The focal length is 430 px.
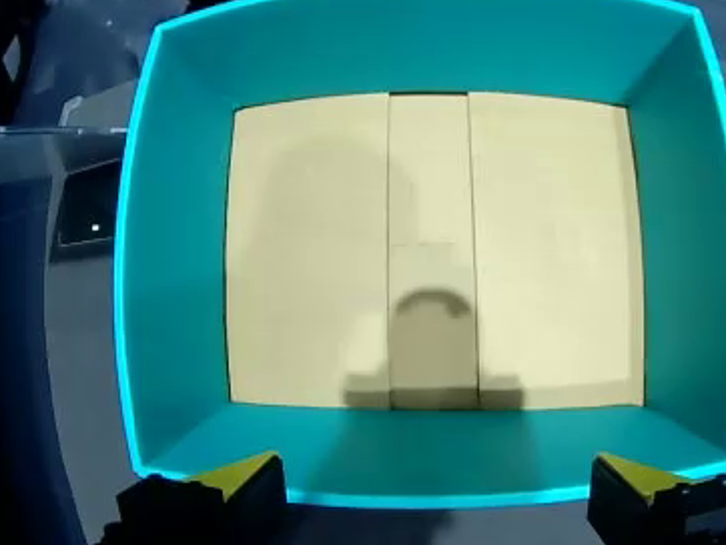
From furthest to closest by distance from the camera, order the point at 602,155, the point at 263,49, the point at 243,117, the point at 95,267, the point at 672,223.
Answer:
the point at 95,267, the point at 243,117, the point at 602,155, the point at 263,49, the point at 672,223

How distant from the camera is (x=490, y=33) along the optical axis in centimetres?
25.1

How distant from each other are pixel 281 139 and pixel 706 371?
372mm

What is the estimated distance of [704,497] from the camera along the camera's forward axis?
0.051 meters

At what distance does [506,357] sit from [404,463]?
13.0 cm

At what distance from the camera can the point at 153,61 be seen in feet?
0.784

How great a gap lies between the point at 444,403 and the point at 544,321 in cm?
10.2

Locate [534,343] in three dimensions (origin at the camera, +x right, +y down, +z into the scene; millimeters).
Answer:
(132, 55, 306)

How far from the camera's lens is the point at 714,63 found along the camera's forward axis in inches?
6.77

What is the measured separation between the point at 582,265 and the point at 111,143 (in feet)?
1.604

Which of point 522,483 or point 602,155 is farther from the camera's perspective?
point 602,155

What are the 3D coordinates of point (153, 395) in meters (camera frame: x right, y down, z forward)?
(-0.141, 0.075, 0.247)

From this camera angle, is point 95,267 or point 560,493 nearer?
point 560,493

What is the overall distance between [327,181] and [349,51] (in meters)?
0.108

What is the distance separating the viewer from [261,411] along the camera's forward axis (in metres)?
0.324

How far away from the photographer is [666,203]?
0.822 feet

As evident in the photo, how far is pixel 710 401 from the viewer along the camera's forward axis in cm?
18.6

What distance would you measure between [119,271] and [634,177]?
1.285ft

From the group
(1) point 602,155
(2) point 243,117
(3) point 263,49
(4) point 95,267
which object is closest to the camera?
(3) point 263,49

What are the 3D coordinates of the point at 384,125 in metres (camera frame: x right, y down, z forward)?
(0.014, -0.123, 0.340)

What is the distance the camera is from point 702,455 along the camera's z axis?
0.554 ft

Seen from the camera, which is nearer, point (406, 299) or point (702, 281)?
point (702, 281)

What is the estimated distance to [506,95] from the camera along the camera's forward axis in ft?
1.061
